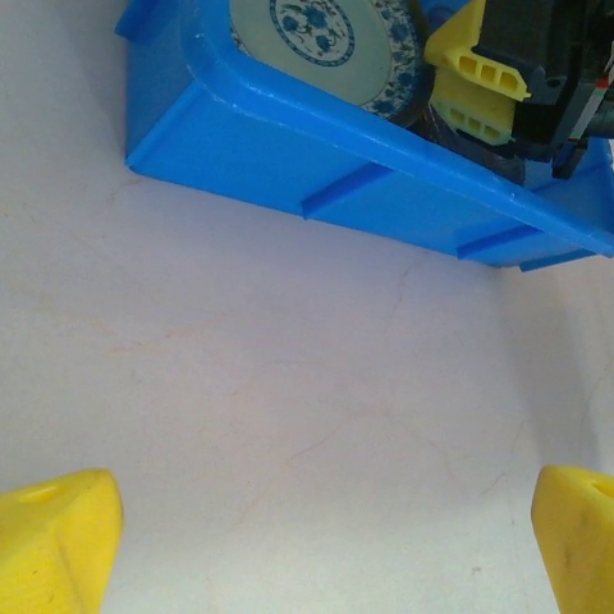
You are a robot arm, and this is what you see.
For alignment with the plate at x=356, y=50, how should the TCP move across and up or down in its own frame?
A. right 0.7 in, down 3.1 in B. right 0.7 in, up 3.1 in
B

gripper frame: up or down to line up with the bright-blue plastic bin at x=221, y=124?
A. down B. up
B

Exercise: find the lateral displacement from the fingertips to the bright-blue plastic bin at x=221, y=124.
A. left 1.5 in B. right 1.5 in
A

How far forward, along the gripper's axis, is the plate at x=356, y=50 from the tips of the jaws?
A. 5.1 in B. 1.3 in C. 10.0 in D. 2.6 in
C

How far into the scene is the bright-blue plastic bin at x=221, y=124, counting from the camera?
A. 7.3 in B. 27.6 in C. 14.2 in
A

